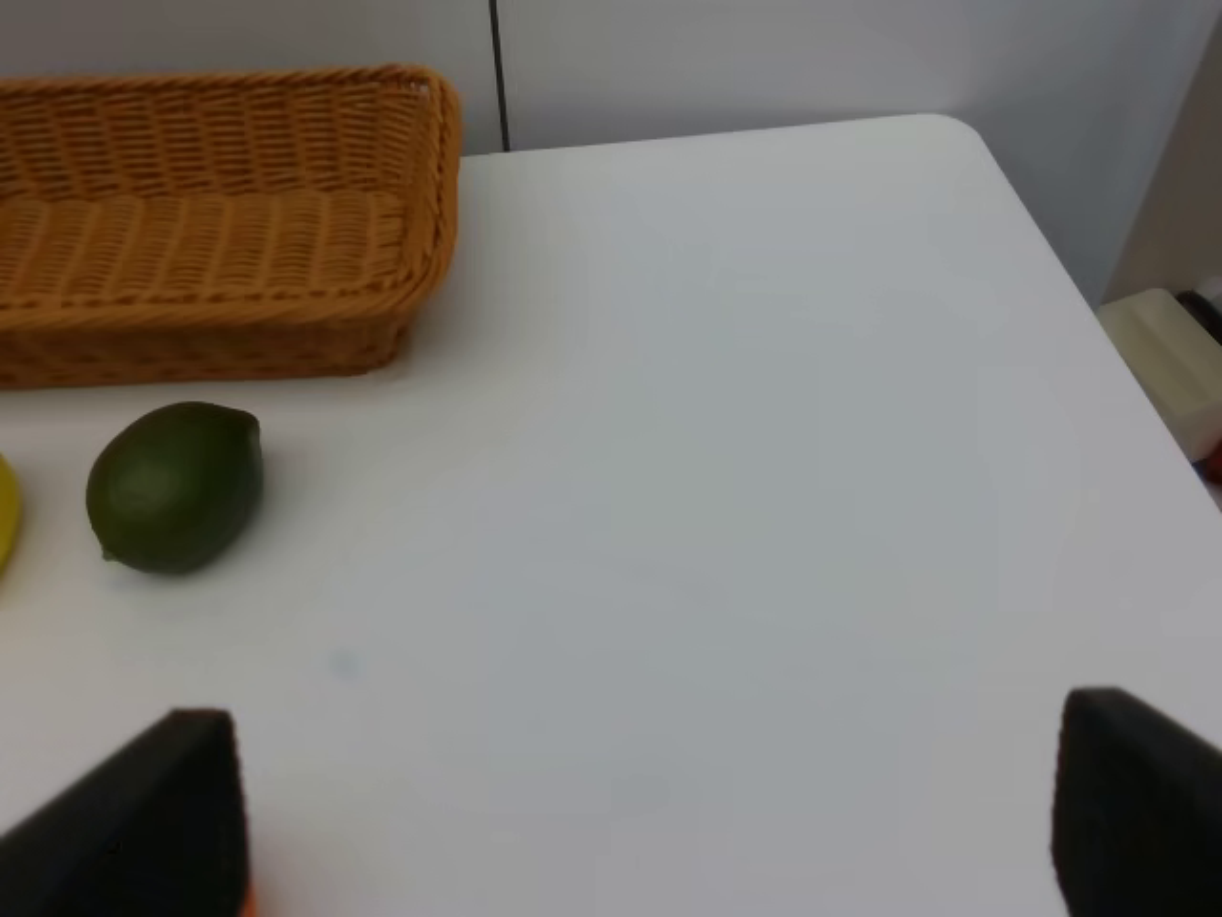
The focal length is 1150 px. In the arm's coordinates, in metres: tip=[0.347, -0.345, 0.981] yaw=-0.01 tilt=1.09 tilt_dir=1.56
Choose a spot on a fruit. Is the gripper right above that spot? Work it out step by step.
Fruit: pixel (176, 482)
Where the gripper would land: below the image
Offset right in the image ≈ -0.168 m
Offset up in the image ≈ 0.229 m
Image right, in the arm's axes = (cos(yaw), sin(yaw)) = (cos(-0.01), sin(-0.01)) = (1.000, -0.010)
Image up, in the arm's axes = (-sin(yaw), cos(yaw)) = (0.010, 1.000)
Move = offset right · image right + offset up · image up = -0.168 · (1.000, -0.010) + 0.229 · (0.010, 1.000) = (-0.166, 0.231) m
New position = tip + move = (0.347, -0.345) + (-0.166, 0.231) = (0.181, -0.114) m
Length of the move = √((-0.166)² + 0.231²) = 0.284 m
Lined up (within 0.02 m)? 0.284 ≥ 0.02, so no
